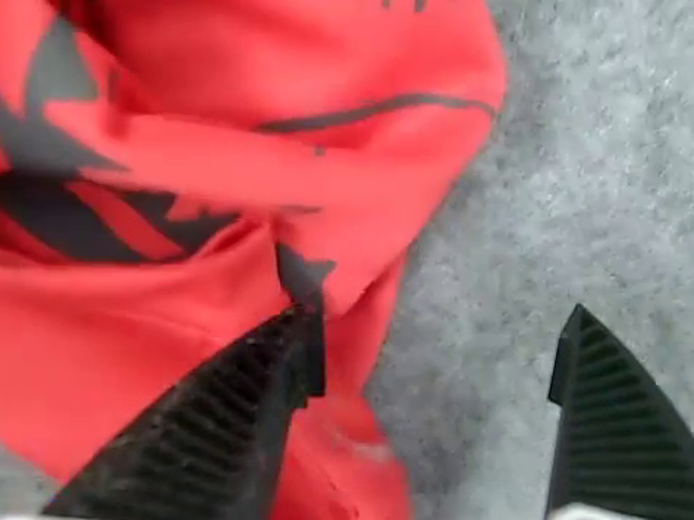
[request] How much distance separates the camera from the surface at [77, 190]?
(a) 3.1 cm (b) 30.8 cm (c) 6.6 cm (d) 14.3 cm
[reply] d
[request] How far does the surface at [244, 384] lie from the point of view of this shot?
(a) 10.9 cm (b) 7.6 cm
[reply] a
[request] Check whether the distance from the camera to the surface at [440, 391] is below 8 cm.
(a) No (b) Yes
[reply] a
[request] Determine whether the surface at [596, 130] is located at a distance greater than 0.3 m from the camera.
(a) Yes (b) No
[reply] b
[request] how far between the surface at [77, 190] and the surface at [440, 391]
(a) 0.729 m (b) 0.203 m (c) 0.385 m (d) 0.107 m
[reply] d
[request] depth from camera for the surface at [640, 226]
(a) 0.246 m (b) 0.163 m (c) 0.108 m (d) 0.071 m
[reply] b
